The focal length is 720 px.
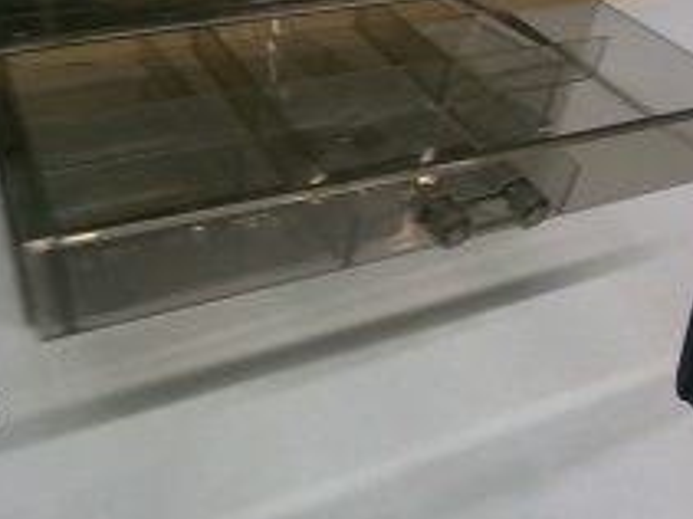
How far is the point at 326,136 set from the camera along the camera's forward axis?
0.232 meters

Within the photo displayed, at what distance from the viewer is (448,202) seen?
188 millimetres

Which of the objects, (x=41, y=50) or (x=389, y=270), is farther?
(x=389, y=270)

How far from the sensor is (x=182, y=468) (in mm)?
216

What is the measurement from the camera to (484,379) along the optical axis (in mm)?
259

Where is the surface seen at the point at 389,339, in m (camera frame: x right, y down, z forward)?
(0.015, 0.030, 0.269)

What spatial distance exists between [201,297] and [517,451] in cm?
12.2

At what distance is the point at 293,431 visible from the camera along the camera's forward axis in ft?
0.761

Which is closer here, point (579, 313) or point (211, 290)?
point (211, 290)

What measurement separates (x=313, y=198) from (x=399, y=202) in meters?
0.025

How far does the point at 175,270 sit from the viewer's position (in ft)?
0.530

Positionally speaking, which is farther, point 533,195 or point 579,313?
point 579,313

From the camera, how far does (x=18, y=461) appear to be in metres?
0.210

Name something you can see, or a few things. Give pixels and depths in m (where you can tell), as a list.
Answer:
- drawer (356, 149)
- small knob (484, 208): 0.193 m

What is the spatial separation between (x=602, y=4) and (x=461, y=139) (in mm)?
83

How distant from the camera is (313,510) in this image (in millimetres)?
211

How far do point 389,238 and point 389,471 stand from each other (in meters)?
0.079

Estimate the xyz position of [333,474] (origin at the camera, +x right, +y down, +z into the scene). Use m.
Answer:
(-0.005, 0.066, 0.222)
